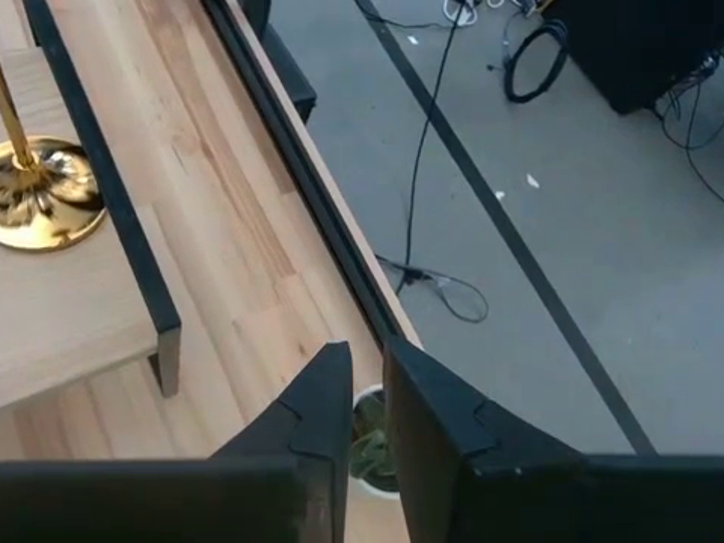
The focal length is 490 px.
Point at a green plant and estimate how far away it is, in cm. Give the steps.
Pixel: (373, 459)
Endpoints: (372, 395), (372, 475)
Size in pixels = 475 − 395 = 80 px
Real size ≈ 5.1 cm
Distance = focal length × real size ÷ size in pixels = 490 × 5.1 ÷ 80 = 31.2 cm
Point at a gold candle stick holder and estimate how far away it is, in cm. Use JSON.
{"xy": [30, 189], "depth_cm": 23.4}
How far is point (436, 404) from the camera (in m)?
0.07
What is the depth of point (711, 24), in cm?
172.3
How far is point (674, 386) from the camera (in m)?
1.59
